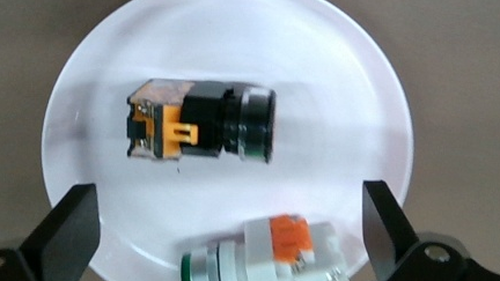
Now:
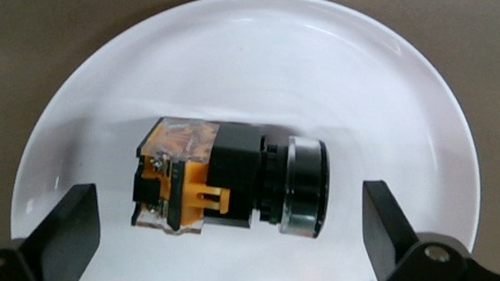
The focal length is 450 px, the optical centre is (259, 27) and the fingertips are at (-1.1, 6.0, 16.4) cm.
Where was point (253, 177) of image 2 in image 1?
[215, 116]
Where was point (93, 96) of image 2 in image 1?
[96, 65]
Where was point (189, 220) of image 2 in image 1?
[169, 150]
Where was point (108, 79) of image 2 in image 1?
[106, 51]
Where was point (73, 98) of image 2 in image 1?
[80, 67]
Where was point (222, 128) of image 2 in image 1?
[197, 85]
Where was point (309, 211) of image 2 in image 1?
[258, 141]
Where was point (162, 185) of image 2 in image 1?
[147, 125]
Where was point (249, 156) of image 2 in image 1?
[213, 102]
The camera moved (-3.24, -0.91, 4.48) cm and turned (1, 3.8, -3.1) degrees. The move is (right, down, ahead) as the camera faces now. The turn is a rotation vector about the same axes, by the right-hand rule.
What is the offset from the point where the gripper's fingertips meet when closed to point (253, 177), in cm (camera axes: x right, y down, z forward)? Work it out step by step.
Match in image 1: (215, 116)
Lens distortion: small
With the camera's turn undone = (215, 116) rotated by (-1, -3.8, 3.1) degrees = (179, 122)
Shift in x = 179 − 253 = -74 px
Pixels from centre = 179 − 259 = -80 px
Depth = (focal length × move right − pixels from centre × move ahead) ÷ shift = (450 × (-3.24) − (-80) × 4.48) ÷ (-74) = (-1458 − (-358.4)) ÷ (-74) = -1099.6 ÷ (-74) = 14.9 cm
Right of the camera = (x − centre x) × depth ÷ focal length = (253 − 259) × 14.9 ÷ 450 = -0.2 cm
Down from the camera = (y − centre y) × depth ÷ focal length = (177 − 27) × 14.9 ÷ 450 = 5.0 cm
Offset = (right, down, depth) − fingertips = (-0.2, 5.0, 14.9) − (-1.1, 6.0, 16.4) = (0.9, -1.0, -1.5) cm
Would the fingertips close on that exact spot? maybe
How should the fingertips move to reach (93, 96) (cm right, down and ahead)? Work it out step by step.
Match in image 1: (96, 65)
Lens distortion: small
With the camera's turn undone = (96, 65) rotated by (-1, -3.8, 3.1) degrees = (59, 64)
Shift in x = 59 − 93 = -34 px
Pixels from centre = 59 − 259 = -200 px
Depth = (focal length × move right − pixels from centre × move ahead) ÷ shift = (450 × (-3.24) − (-200) × 4.48) ÷ (-34) = (-1458 − (-896)) ÷ (-34) = -562 ÷ (-34) = 16.5 cm
Right of the camera = (x − centre x) × depth ÷ focal length = (93 − 259) × 16.5 ÷ 450 = -6.1 cm
Down from the camera = (y − centre y) × depth ÷ focal length = (96 − 27) × 16.5 ÷ 450 = 2.5 cm
Offset = (right, down, depth) − fingertips = (-6.1, 2.5, 16.5) − (-1.1, 6.0, 16.4) = (-5.0, -3.5, 0.1) cm
Would the fingertips close on that exact spot? no
